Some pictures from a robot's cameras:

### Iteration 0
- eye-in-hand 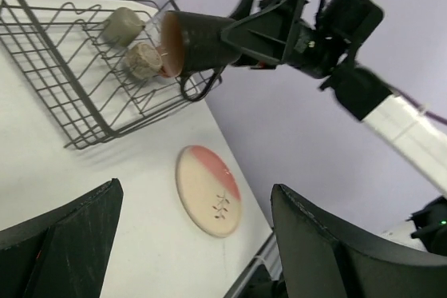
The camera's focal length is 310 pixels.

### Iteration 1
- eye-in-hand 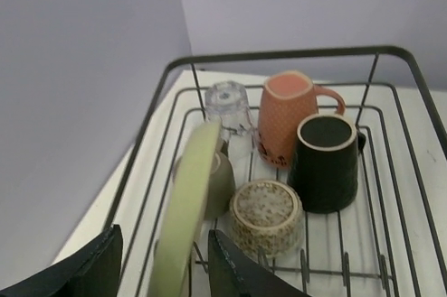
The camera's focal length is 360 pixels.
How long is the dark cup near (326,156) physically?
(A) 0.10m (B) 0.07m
A


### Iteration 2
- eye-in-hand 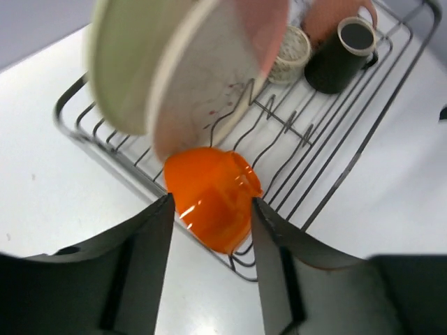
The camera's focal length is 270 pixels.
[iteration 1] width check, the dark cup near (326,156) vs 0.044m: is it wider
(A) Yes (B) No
A

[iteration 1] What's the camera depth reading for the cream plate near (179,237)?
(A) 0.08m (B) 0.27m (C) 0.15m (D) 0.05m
C

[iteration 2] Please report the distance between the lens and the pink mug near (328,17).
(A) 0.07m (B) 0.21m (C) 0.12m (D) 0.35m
D

